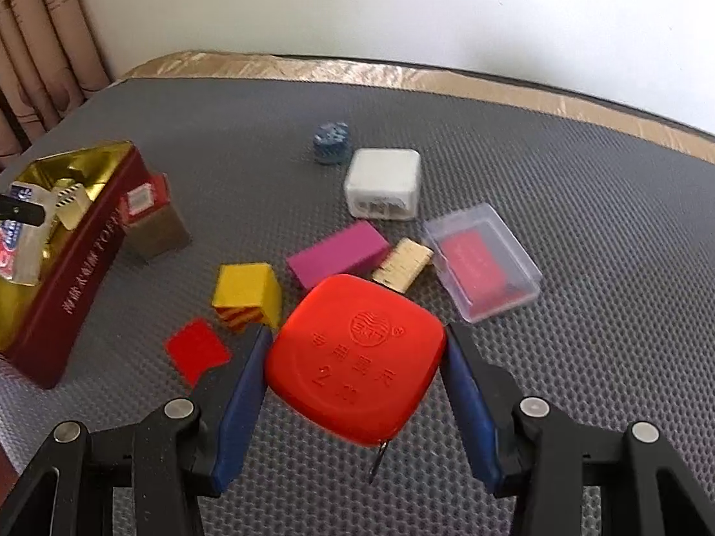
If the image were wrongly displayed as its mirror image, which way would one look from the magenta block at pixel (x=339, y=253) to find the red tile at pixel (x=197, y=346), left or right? Right
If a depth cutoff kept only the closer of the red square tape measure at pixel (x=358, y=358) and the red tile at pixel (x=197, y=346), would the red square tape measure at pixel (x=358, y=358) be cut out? No
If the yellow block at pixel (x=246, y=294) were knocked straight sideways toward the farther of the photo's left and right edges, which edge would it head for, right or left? Right
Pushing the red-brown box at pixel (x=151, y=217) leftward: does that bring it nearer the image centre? No
